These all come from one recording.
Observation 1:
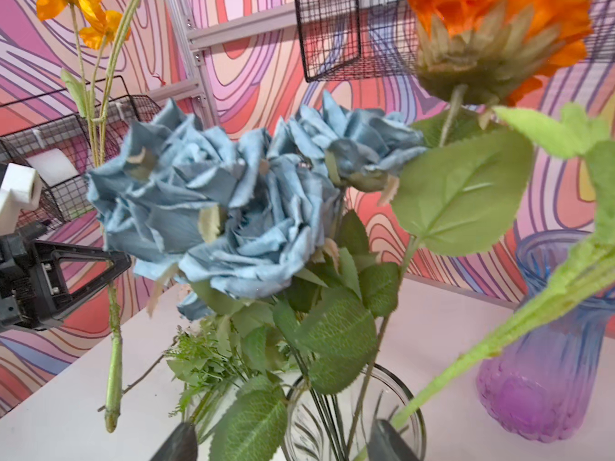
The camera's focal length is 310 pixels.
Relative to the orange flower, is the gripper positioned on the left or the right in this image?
left
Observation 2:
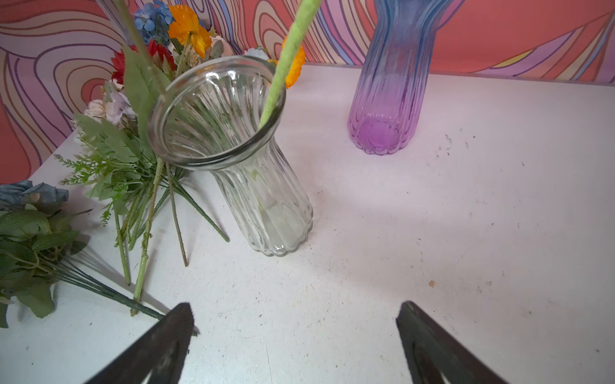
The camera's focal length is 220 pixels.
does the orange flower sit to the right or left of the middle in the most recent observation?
left
